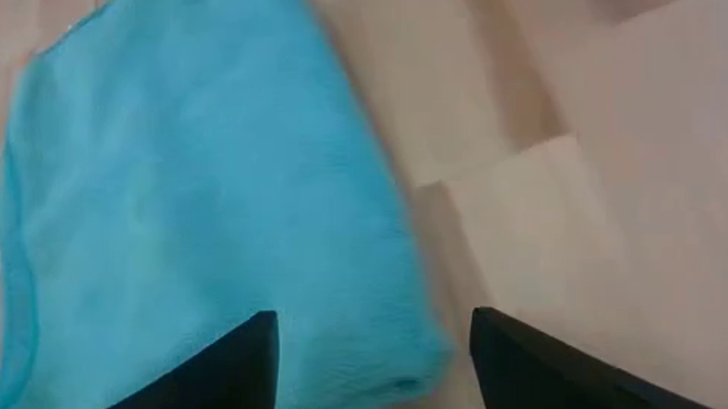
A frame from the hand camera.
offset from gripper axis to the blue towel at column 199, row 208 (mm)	left: 56, up: 9
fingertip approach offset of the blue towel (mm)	71
